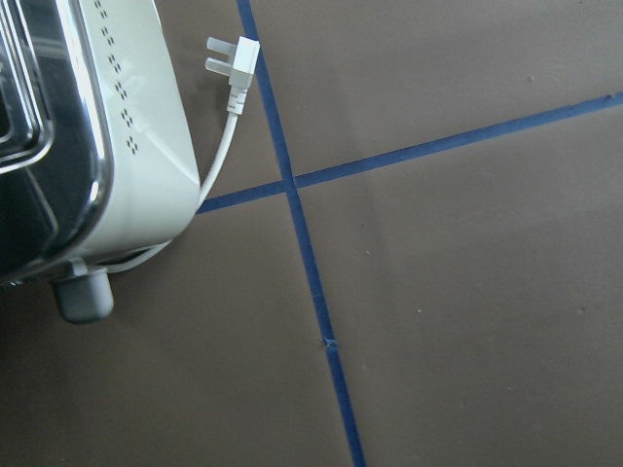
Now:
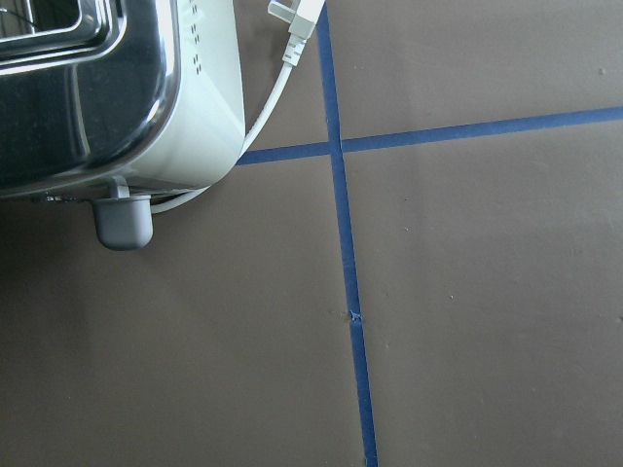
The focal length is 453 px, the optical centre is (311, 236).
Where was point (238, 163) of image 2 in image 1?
[199, 212]
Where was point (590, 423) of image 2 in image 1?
[569, 414]
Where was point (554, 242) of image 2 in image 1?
[509, 246]
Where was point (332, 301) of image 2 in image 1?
[306, 331]
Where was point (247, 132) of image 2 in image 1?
[202, 183]
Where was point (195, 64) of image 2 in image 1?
[129, 146]
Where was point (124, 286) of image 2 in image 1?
[103, 344]
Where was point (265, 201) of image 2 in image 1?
[229, 244]
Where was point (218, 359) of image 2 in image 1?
[204, 402]
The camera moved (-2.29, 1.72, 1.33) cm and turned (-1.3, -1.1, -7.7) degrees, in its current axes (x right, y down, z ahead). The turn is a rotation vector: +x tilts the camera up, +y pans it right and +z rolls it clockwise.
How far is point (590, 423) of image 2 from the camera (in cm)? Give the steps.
In image 1: (569, 414)
Lens distortion: small
Corrected for the turn = (569, 414) rotated by (1.3, 1.1, 7.7) degrees = (552, 438)
Disparity in x = 552 - 590 = -38 px
Pixels from centre = 552 - 311 = 241 px
Depth = (focal length × move right - pixels from centre × move ahead) / disparity = (453 × (-2.29) - 241 × 1.33) / (-38) = (-1037.37 - 320.53) / (-38) = -1357.9 / (-38) = 35.7 cm
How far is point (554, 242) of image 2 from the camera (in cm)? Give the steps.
In image 1: (509, 246)
Lens distortion: small
Corrected for the turn = (509, 246) rotated by (1.3, 1.1, 7.7) degrees = (517, 263)
Disparity in x = 517 - 554 = -37 px
Pixels from centre = 517 - 311 = 206 px
Depth = (focal length × move right - pixels from centre × move ahead) / disparity = (453 × (-2.29) - 206 × 1.33) / (-37) = (-1037.37 - 273.98) / (-37) = -1311.35 / (-37) = 35.4 cm
